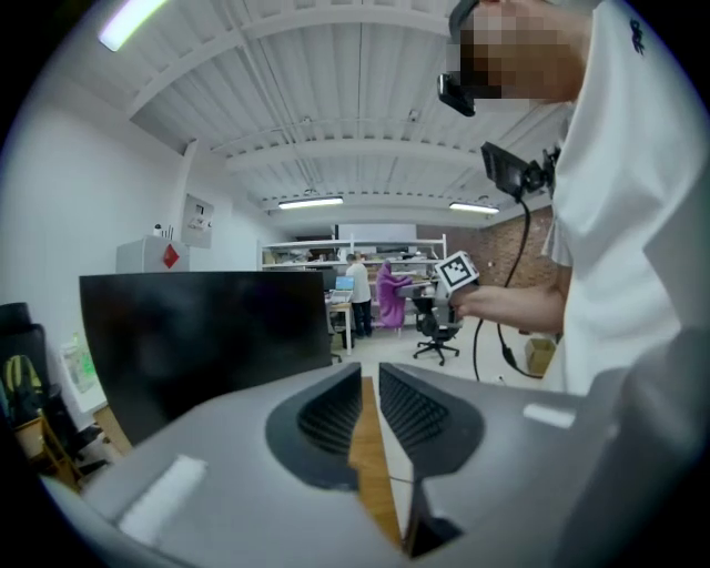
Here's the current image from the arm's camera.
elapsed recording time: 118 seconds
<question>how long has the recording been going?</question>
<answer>118 seconds</answer>
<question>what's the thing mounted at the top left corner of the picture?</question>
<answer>it's a bright ceiling light.</answer>
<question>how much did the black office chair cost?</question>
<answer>can't tell from the photo</answer>
<question>Is point <211, 340> more than 130 mm from where the picture was taken? Yes or no?</question>
<answer>Yes.</answer>
<question>What's the camera depth reading for point <310, 348>? Roughly is fine.</question>
<answer>452 mm.</answer>
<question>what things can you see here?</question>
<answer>there's a big dark screen, some people, office chairs, shelves, a desk with a laptop, a cube with a black and white marker, and a gripper's jaws up close.</answer>
